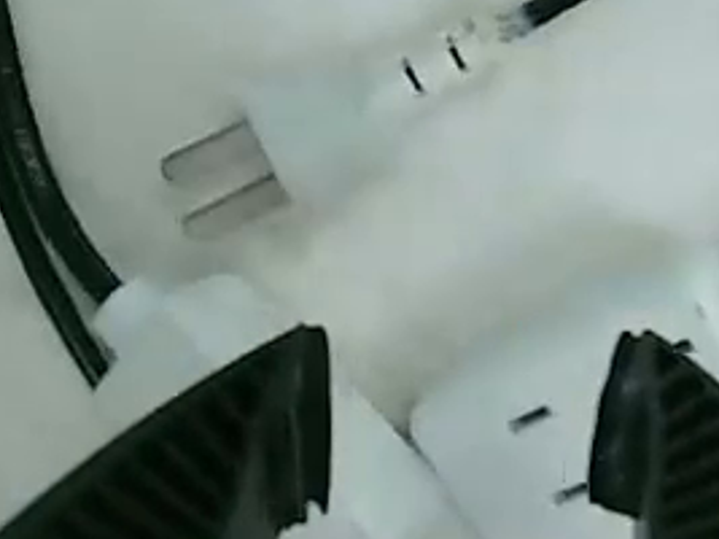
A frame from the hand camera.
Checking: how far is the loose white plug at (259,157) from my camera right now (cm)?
19.2 centimeters or so.
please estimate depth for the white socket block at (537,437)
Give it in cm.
Its depth is about 17.2 centimeters.
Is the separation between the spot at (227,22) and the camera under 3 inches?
nope
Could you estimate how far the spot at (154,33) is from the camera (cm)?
The camera is 19.1 centimeters from the spot at (154,33).
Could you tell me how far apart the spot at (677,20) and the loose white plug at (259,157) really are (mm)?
Best guess: 66 millimeters.
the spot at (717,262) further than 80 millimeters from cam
yep
